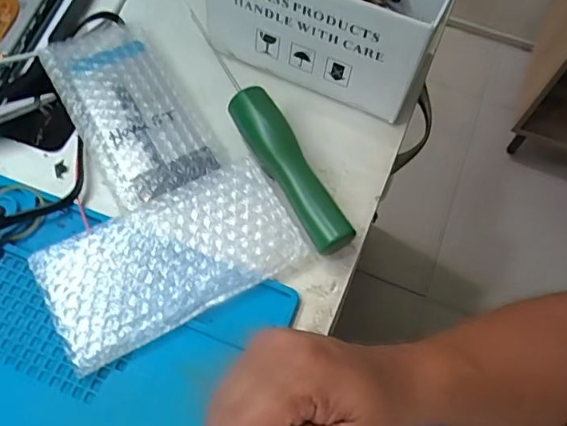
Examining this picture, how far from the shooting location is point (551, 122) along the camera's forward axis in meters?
1.22

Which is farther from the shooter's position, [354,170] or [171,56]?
[171,56]

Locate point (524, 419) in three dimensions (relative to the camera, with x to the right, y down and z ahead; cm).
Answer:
(16.3, 14.0, 35.8)

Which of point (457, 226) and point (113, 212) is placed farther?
point (457, 226)

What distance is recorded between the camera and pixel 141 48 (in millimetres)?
433

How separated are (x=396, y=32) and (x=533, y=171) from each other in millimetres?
1083

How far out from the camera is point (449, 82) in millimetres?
1346

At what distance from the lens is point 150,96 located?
0.41 meters

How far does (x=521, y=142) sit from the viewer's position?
1.26 metres

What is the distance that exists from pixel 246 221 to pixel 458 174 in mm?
1029

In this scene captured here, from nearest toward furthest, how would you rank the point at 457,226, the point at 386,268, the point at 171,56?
the point at 171,56 < the point at 386,268 < the point at 457,226

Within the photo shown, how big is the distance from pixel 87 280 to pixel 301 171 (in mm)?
162

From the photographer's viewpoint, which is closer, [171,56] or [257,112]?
[257,112]

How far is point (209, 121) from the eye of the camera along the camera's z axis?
41.6 centimetres

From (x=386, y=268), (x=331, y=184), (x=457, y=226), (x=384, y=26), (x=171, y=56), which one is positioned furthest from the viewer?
(x=457, y=226)

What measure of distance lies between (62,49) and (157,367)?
0.883ft

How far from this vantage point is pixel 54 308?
32.8 cm

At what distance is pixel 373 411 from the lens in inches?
9.97

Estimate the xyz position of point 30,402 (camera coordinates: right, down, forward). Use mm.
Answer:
(-155, 116, 312)

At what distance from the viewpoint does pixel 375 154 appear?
0.42m

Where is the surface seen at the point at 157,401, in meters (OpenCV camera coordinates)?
(-0.077, 0.116, 0.316)

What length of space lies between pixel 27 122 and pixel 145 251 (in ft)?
0.49

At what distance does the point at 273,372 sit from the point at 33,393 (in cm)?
16.7
